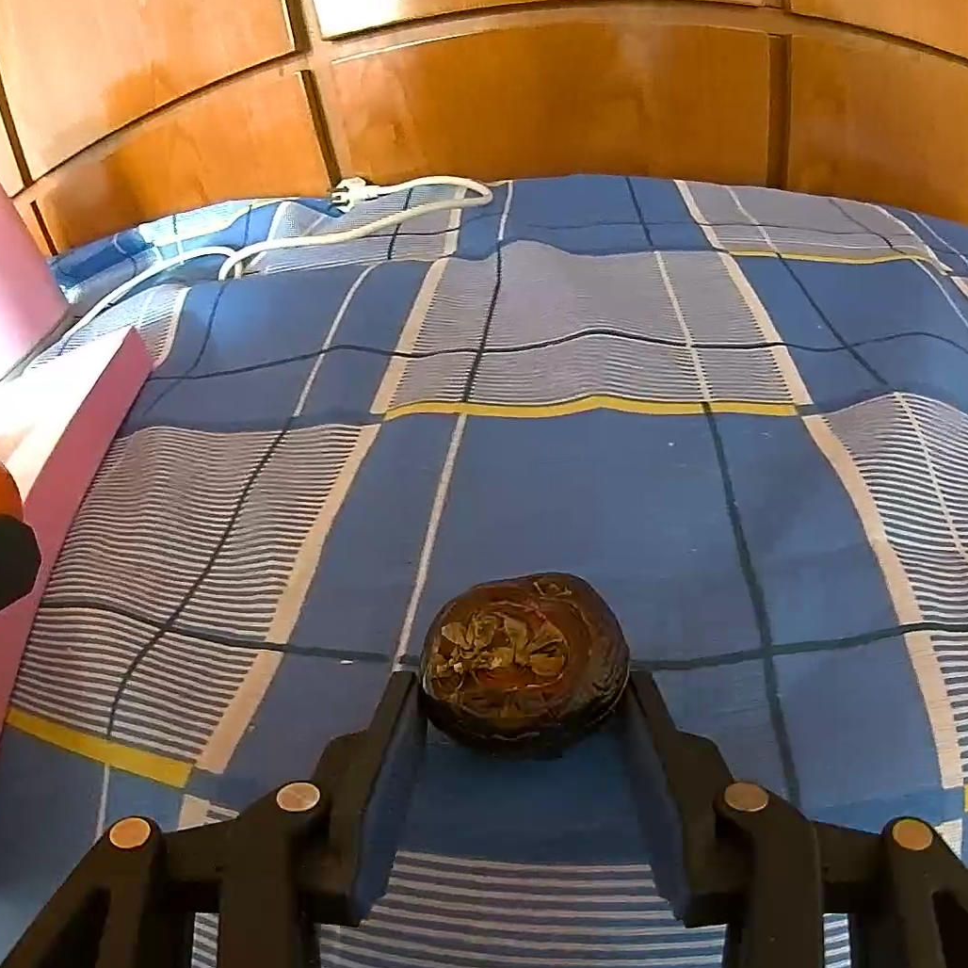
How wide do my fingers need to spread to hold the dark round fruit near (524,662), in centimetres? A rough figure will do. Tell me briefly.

To fit around the dark round fruit near (524,662), the fingers should spread 4 cm.

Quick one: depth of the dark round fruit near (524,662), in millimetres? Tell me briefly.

In camera coordinates, the dark round fruit near (524,662) has a depth of 108 mm.

